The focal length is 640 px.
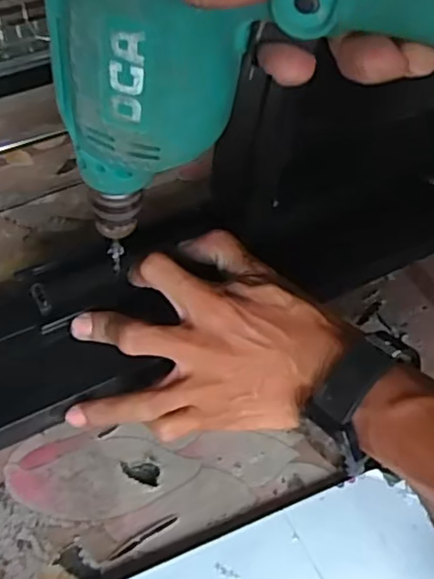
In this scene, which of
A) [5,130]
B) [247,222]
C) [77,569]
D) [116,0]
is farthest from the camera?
[5,130]

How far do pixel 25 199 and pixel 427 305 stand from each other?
28.0cm

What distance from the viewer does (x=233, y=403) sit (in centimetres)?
34.8

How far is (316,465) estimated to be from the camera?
14.13 inches

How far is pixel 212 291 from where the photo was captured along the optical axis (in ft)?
1.110

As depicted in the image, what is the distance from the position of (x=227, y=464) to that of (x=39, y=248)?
0.187 metres

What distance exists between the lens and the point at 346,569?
1.077ft

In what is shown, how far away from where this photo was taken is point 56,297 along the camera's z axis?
14.22 inches

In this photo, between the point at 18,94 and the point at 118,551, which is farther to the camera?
the point at 18,94

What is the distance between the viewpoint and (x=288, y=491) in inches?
13.76

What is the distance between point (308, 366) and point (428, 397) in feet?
0.214

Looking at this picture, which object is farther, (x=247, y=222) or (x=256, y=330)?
(x=247, y=222)

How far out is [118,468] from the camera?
34.6 cm

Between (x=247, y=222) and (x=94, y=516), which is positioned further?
(x=247, y=222)

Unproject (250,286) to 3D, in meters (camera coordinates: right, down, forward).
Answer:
(0.018, -0.002, 0.349)

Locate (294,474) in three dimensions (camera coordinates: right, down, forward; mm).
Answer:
(42, 101, 355)

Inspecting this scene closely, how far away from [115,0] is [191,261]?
0.639 feet

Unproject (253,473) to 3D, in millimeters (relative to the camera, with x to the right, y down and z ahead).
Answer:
(20, 100, 353)

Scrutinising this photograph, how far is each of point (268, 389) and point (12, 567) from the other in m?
0.157

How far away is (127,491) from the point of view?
340 mm

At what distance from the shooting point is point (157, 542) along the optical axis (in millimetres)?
328

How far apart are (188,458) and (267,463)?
4.4cm

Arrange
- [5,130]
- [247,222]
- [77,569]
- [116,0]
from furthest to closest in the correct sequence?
[5,130]
[247,222]
[77,569]
[116,0]
